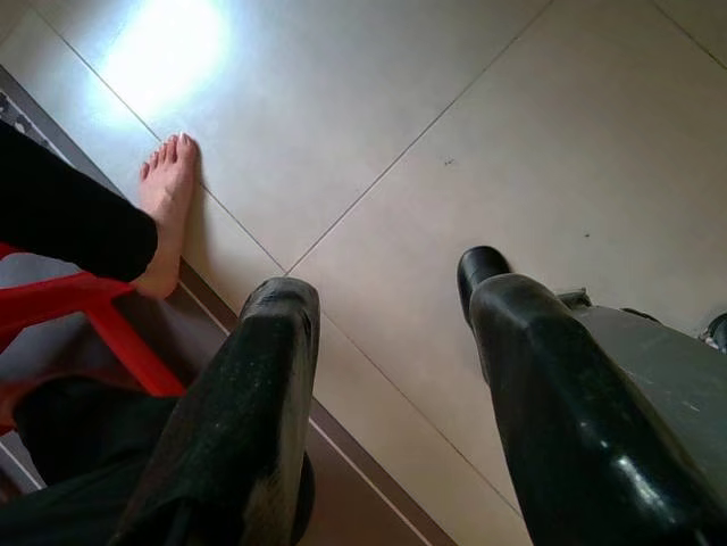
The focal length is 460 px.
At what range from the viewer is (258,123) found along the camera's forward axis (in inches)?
26.08

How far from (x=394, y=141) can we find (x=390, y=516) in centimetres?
52.6

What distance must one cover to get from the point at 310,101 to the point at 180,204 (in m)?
0.237

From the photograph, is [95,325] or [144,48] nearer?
[95,325]

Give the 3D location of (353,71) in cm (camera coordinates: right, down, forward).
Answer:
(-2.1, -27.5, 63.5)

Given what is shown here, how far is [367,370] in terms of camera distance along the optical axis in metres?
0.651

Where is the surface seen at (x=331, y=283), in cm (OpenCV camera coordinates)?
(-5.4, 2.0, 65.4)

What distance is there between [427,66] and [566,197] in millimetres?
254

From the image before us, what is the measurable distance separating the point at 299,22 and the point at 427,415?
0.580 m

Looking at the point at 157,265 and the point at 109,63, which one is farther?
the point at 109,63

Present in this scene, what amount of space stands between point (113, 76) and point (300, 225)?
377 millimetres

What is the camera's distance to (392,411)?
0.646 meters

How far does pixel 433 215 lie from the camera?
2.062ft

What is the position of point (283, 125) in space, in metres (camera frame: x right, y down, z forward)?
(-0.123, -0.206, 0.657)

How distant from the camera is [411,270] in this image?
0.636 meters

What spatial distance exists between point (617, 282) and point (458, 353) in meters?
0.226

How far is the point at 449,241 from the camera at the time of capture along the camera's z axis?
0.627 metres

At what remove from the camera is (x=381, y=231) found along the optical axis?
640 mm

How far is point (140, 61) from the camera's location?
69.0 cm

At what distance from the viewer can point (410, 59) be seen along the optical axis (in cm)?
62.1
